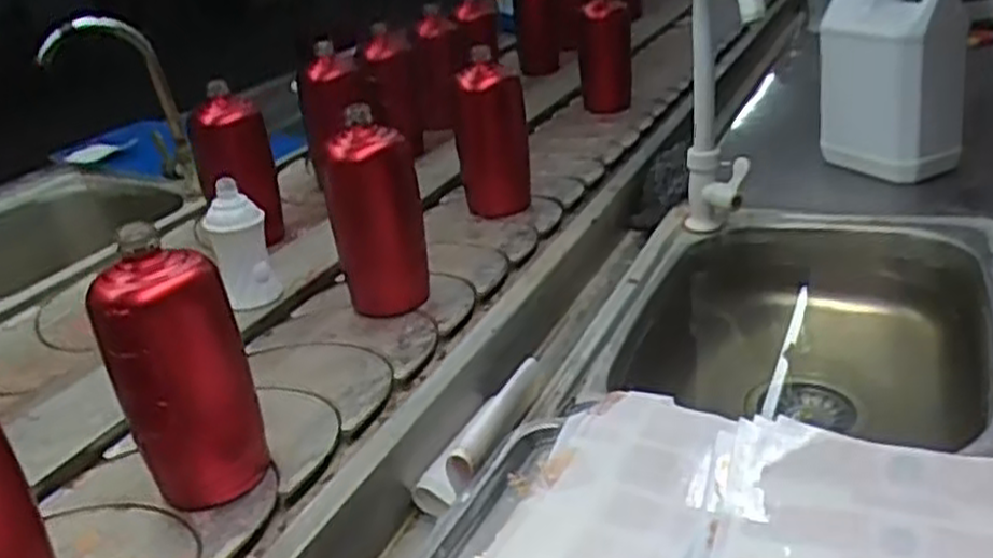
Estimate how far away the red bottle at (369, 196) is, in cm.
79.5
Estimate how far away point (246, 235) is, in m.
0.81
